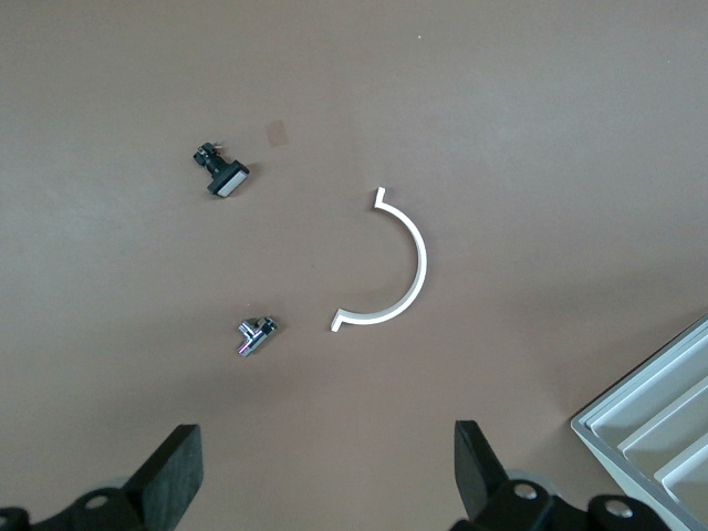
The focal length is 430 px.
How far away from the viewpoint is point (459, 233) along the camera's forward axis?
56.8 cm

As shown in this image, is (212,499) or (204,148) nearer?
(204,148)

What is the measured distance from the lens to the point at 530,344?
59.0 cm

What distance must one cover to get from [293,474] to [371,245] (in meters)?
0.342

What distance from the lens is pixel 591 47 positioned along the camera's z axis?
54.4cm

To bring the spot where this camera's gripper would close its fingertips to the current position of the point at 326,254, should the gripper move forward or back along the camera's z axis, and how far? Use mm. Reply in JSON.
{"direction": "forward", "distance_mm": 402}

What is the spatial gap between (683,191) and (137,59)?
729 millimetres

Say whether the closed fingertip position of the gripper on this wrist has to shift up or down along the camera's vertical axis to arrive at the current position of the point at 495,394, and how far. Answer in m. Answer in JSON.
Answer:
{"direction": "down", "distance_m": 0.111}

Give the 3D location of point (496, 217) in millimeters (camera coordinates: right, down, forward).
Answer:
(184, -70, 567)

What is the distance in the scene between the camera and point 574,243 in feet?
1.884

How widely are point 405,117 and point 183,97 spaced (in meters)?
0.282

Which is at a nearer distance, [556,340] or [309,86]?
[309,86]

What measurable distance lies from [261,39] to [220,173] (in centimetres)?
17.5

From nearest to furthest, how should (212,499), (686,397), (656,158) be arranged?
(686,397) < (656,158) < (212,499)

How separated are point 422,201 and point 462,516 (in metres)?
0.457

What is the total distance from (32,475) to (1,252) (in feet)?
1.018

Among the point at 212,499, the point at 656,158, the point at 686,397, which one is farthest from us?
the point at 212,499

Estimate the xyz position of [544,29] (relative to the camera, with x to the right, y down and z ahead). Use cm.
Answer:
(23.8, -30.6, 53.9)

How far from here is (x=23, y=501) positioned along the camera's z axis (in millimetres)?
596

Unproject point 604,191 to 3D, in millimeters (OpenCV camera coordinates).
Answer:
(329, -104, 567)

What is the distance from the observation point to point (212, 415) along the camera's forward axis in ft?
1.935

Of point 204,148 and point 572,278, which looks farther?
point 572,278

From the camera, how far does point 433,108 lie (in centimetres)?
54.7

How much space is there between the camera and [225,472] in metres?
0.601

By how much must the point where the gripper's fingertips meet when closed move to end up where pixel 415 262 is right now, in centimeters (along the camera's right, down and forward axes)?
(8.7, -7.2, 40.7)

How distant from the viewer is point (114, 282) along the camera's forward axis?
0.563 m

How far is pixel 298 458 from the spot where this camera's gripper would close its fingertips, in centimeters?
48.8
